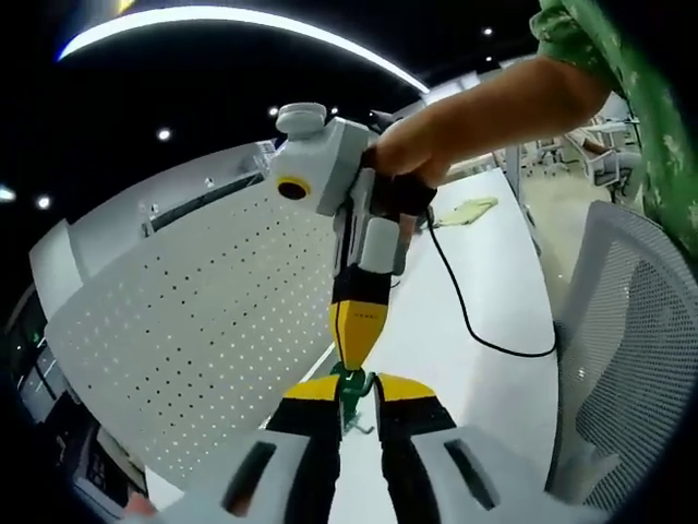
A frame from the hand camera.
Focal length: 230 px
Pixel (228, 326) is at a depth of 32.1cm.
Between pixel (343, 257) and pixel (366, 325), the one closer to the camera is pixel (366, 325).
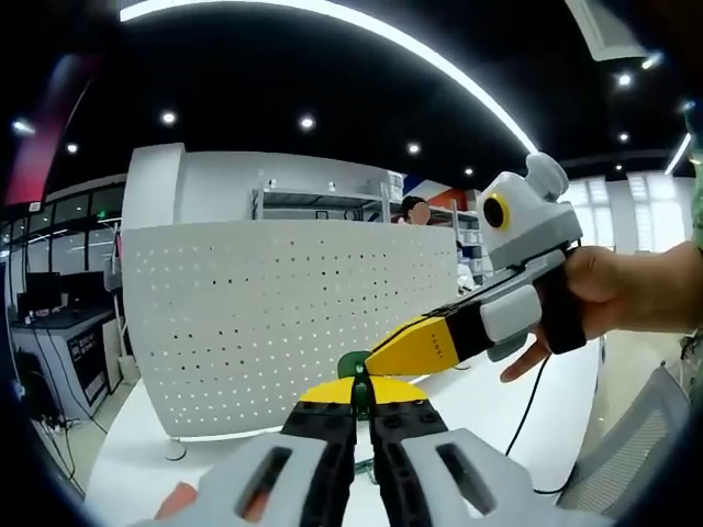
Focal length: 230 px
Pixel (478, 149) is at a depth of 334.5cm.
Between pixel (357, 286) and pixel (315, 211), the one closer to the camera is pixel (357, 286).
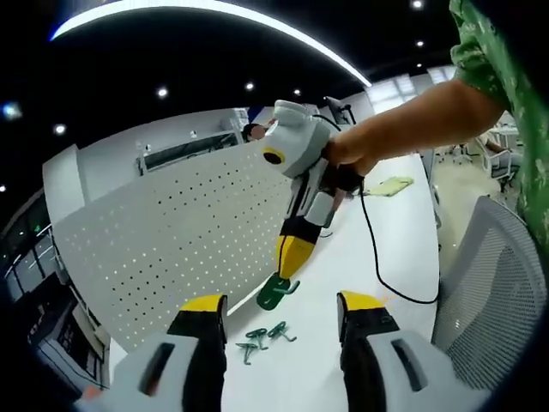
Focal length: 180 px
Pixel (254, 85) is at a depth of 307.3cm.
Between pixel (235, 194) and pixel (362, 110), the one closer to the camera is pixel (235, 194).
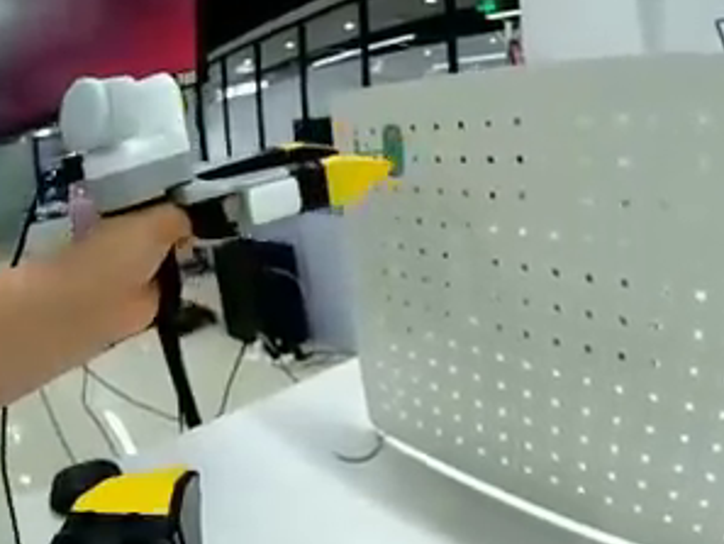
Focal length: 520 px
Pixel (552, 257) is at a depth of 33.0cm.
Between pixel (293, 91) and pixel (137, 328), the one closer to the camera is pixel (137, 328).
